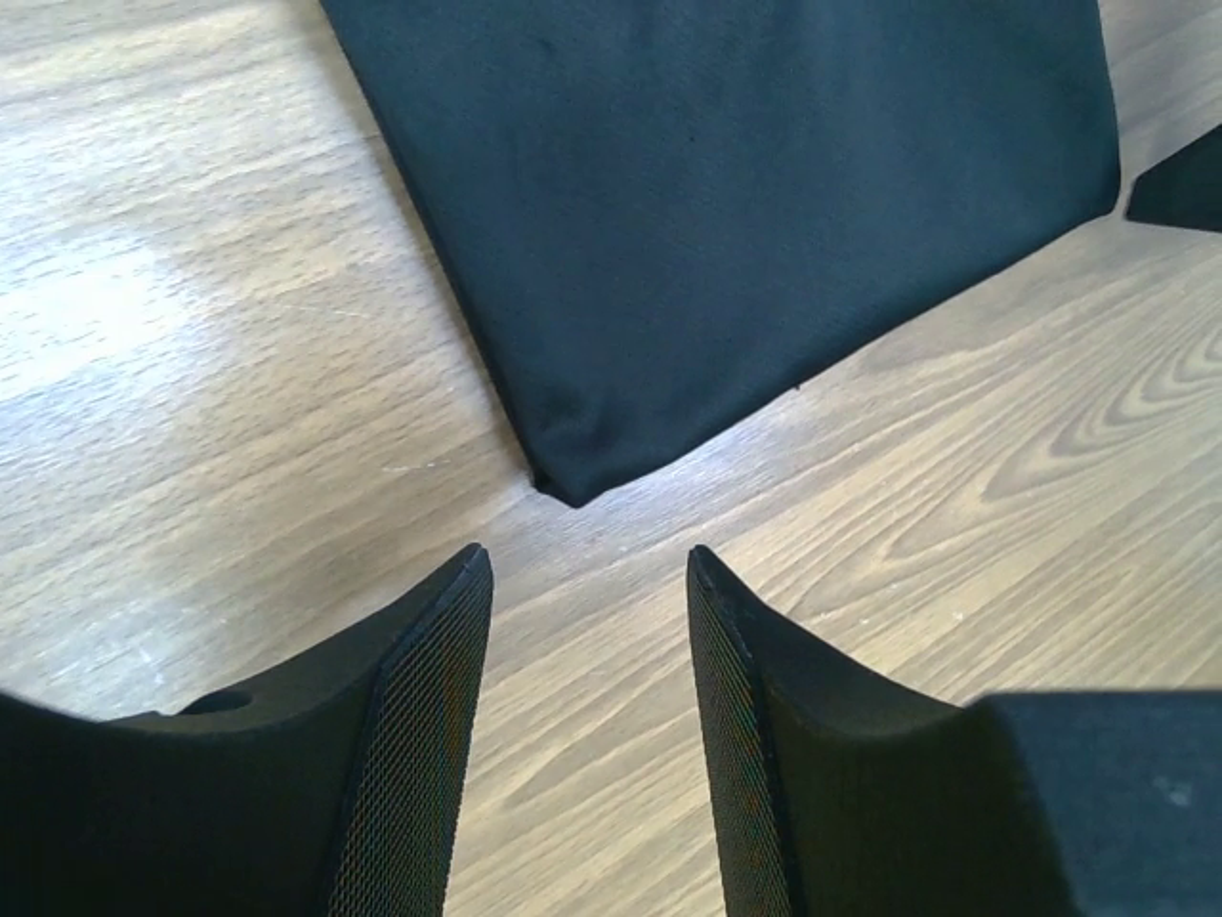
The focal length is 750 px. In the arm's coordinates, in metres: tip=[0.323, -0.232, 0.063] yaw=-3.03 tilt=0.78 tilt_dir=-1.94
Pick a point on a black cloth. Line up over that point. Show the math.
Black cloth: pixel (684, 199)
Where the gripper would land: (514, 507)
Offset right in the image ≈ 0.044 m
Offset up in the image ≈ 0.077 m
Image right, in the arm's axes = (cos(yaw), sin(yaw)) = (cos(-3.03), sin(-3.03)) = (-0.994, -0.111)
Image up, in the arm's axes = (-sin(yaw), cos(yaw)) = (0.111, -0.994)
Move = offset right · image right + offset up · image up = 0.044 · (-0.994, -0.111) + 0.077 · (0.111, -0.994) = (-0.035, -0.081) m
Target = tip + move = (0.323, -0.232) + (-0.035, -0.081) = (0.288, -0.313) m
Distance to move = √((-0.035)² + (-0.081)²) = 0.088 m
Already lined up (within 0.02 m)? 0.088 ≥ 0.02, so no
